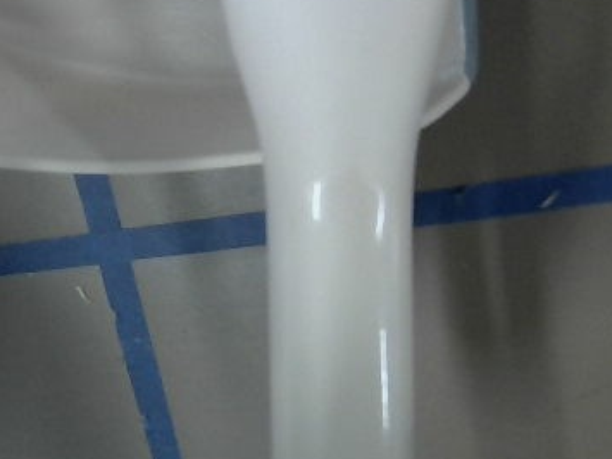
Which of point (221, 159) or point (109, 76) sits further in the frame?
point (109, 76)

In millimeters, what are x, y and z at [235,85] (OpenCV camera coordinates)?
(-18, -35, 200)

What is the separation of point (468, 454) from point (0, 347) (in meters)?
0.15

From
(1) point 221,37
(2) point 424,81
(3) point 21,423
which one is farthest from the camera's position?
(3) point 21,423

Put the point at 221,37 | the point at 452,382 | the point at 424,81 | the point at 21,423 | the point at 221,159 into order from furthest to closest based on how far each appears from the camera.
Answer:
1. the point at 21,423
2. the point at 452,382
3. the point at 221,37
4. the point at 221,159
5. the point at 424,81

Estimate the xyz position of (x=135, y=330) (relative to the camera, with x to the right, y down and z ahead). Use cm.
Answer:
(-5.1, 3.0, 23.7)

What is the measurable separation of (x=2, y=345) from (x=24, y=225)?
4.3 cm

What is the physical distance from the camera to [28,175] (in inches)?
8.75

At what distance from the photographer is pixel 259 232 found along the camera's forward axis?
0.22 m

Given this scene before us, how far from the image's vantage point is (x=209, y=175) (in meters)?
0.22

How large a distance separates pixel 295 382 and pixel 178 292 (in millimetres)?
117

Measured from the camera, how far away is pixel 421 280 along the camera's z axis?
0.22m

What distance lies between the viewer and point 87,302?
23.5 centimetres

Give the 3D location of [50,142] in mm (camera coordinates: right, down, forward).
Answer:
(-58, -20, 183)

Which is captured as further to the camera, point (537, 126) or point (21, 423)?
point (21, 423)

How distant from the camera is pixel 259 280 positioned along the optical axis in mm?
226

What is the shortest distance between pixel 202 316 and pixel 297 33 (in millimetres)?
135

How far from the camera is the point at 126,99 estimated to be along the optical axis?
0.20 metres

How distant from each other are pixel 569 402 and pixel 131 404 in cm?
13.2

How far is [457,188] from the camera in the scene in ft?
0.69

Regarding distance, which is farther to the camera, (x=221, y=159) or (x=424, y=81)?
(x=221, y=159)

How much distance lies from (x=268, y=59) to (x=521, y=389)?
0.15 metres

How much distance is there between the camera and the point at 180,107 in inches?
7.70
